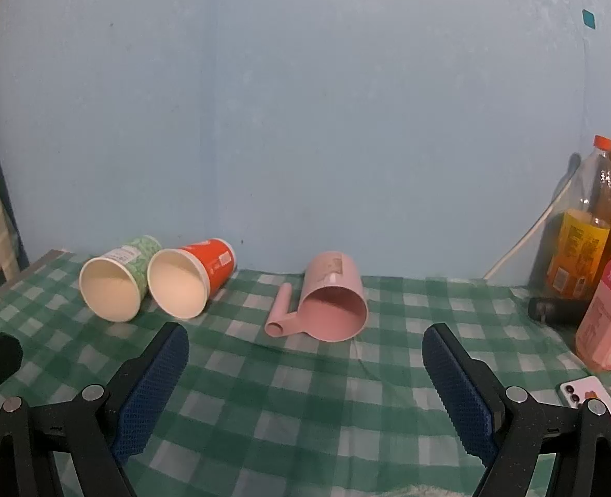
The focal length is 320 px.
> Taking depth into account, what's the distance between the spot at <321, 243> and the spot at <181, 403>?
About 11.3 inches, straight-line.
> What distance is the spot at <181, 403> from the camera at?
Approximately 10.0 inches.
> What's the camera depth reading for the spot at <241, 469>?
Close to 7.9 inches.
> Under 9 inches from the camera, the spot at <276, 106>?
no
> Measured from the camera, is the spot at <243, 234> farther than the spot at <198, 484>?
yes
